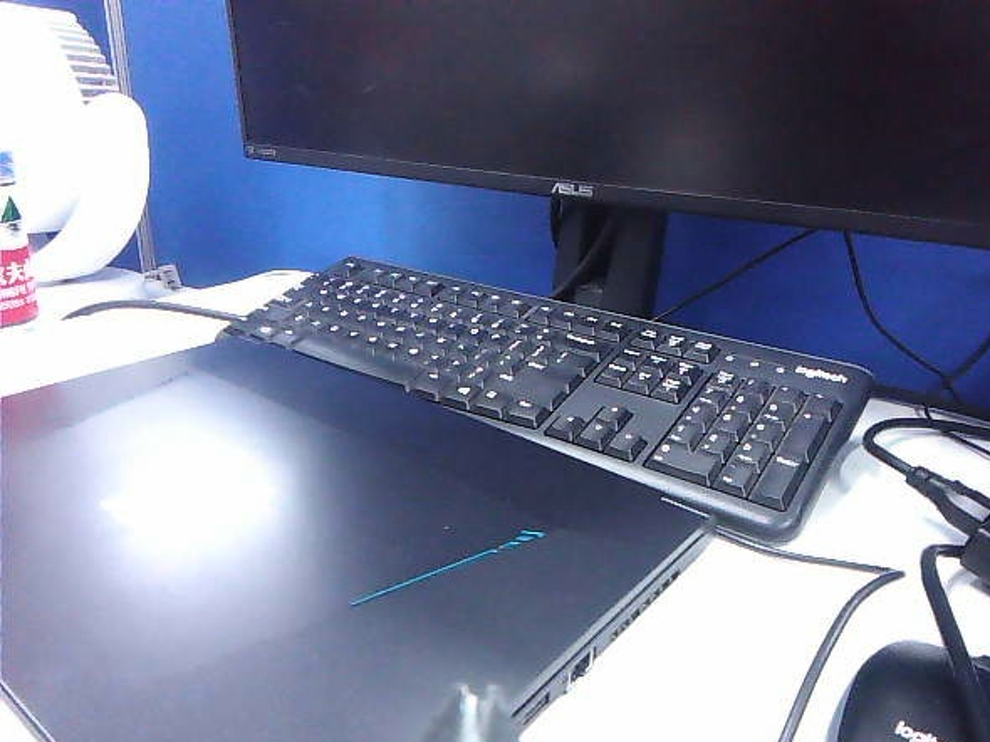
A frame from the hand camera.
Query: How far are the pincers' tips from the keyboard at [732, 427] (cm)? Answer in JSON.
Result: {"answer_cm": 34}
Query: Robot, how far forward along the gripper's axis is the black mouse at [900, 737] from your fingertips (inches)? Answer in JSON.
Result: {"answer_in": 3}
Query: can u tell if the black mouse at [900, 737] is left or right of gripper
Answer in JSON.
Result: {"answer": "right"}
